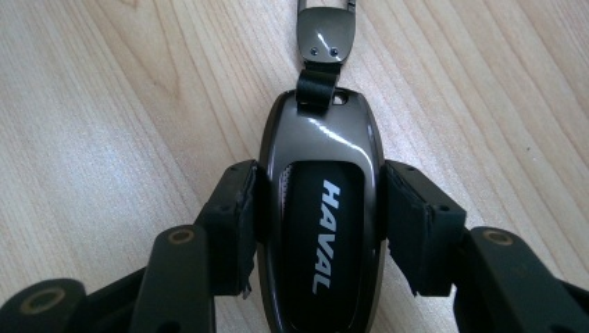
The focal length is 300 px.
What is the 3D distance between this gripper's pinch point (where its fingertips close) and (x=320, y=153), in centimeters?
3.4

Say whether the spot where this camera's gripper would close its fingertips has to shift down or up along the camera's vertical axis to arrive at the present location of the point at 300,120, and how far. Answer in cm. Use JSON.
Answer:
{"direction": "up", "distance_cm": 1.9}

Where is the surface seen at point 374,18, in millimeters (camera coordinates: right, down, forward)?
(30, -56, 114)

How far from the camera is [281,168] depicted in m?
0.08

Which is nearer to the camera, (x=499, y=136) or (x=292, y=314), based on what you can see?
(x=292, y=314)

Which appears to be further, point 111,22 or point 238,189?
point 111,22

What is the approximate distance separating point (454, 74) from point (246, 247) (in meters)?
0.10

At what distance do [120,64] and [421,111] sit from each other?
0.377 feet

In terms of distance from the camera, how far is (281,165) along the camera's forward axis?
80 mm

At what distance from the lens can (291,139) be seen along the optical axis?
0.08 meters

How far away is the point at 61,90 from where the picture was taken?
114 mm

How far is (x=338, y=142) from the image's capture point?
8.0cm

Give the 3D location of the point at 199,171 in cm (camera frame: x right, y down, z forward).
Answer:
(-3.5, 0.2, 11.1)

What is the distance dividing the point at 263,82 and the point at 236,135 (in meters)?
0.02

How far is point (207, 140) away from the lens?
0.11 metres

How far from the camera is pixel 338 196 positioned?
83 millimetres

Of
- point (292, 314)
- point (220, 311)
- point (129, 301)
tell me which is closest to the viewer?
point (129, 301)

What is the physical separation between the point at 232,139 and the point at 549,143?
116 millimetres

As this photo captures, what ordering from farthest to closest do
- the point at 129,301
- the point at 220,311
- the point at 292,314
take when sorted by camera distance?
the point at 220,311, the point at 292,314, the point at 129,301

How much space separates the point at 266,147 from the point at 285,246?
1.10 inches

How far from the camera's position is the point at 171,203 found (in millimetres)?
111

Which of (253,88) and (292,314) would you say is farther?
(253,88)

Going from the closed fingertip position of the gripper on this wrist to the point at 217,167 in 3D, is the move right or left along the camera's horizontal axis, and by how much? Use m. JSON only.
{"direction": "left", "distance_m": 0.037}

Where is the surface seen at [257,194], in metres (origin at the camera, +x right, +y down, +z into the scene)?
(-0.010, 0.008, 0.085)

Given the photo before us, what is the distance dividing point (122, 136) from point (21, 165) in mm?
40

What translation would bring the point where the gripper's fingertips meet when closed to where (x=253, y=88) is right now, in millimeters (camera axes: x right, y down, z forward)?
(-24, -36, 1)

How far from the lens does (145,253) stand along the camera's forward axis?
110 mm
